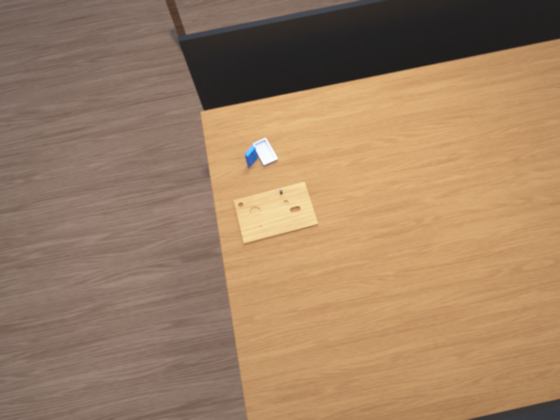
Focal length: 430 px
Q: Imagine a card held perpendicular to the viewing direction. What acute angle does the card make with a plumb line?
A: ~66°
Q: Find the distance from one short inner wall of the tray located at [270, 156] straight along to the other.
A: ~0.07 m
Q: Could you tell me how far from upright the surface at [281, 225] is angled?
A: ~90°
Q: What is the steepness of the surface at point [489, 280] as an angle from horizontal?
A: ~0°
